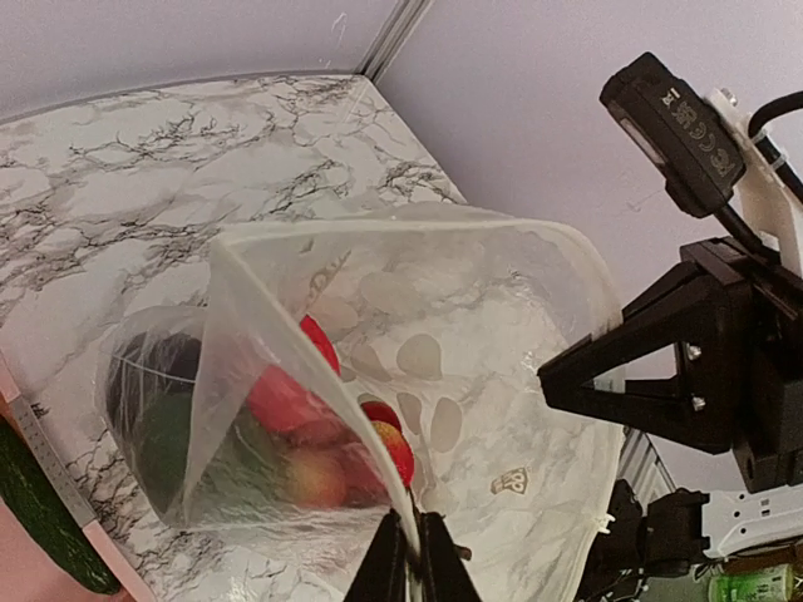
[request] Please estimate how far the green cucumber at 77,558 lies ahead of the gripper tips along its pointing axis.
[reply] 2.7 centimeters
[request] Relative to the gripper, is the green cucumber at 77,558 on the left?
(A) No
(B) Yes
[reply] (B) Yes
